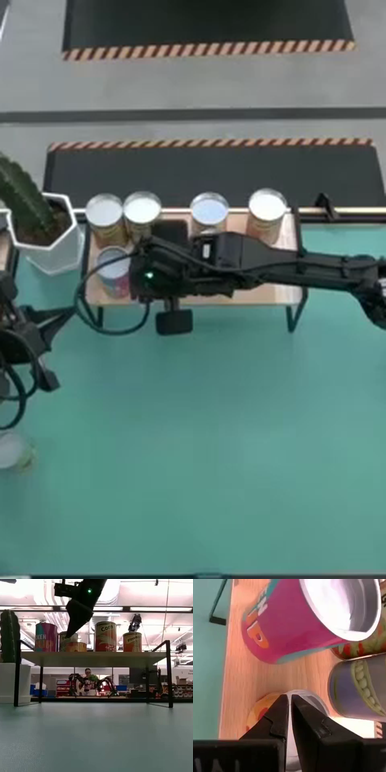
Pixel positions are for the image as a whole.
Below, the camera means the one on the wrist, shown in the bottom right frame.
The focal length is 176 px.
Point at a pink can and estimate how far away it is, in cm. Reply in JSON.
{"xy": [304, 616], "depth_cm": 8.7}
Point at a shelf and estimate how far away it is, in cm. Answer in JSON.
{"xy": [240, 675], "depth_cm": 14.6}
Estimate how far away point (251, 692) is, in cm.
14.9
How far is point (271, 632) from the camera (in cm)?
11.5
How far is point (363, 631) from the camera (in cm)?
9.8
